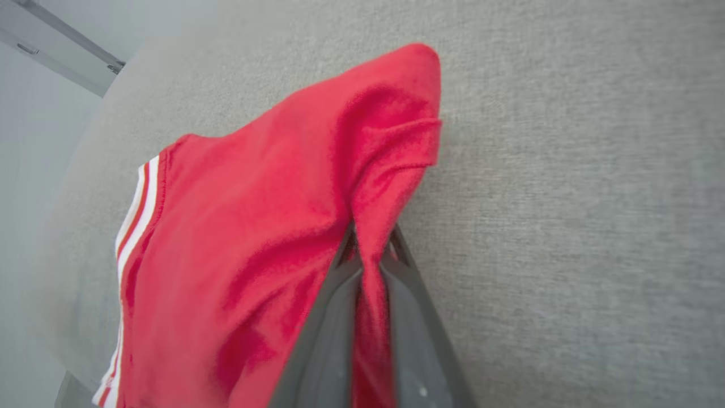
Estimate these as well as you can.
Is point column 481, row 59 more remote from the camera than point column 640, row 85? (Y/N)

Y

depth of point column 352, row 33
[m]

0.201 m

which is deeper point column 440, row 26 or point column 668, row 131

point column 440, row 26

